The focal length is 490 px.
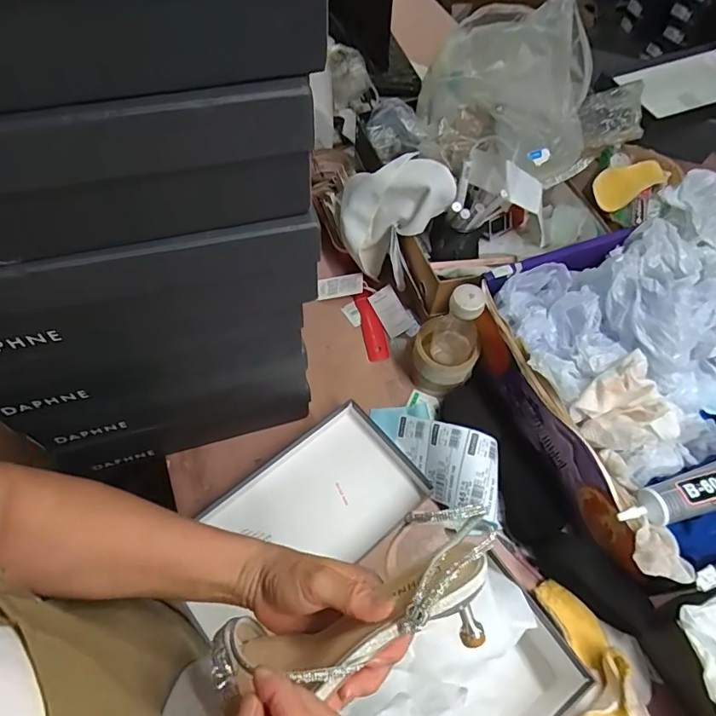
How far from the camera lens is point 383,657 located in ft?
1.02

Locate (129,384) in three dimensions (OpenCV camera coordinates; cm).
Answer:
(-22.0, 2.6, 46.9)

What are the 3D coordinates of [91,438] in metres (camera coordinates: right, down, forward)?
(-0.296, 0.090, 0.541)

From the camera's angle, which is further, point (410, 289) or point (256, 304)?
point (410, 289)

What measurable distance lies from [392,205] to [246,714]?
2.038ft

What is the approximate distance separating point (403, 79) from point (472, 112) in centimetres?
37.5

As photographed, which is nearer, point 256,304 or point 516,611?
point 256,304

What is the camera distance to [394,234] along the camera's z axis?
0.74 m

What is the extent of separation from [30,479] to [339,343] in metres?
0.46

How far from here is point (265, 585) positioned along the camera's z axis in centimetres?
34.6

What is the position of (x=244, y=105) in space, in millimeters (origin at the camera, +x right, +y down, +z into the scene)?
(-64, -143, 275)

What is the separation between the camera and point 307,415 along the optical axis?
680mm

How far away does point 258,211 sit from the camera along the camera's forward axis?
0.35 meters

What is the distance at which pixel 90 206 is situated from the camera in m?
0.29

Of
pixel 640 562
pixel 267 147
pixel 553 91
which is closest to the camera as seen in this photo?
pixel 267 147

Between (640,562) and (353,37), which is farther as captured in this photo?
(353,37)

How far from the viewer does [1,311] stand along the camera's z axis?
337mm

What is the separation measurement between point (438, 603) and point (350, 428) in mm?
383

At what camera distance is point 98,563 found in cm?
33.9

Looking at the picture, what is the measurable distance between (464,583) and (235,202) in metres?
0.29

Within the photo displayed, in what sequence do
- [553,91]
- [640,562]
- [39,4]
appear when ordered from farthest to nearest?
[553,91], [640,562], [39,4]

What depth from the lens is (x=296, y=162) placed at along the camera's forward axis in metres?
0.32

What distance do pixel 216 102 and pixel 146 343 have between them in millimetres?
224
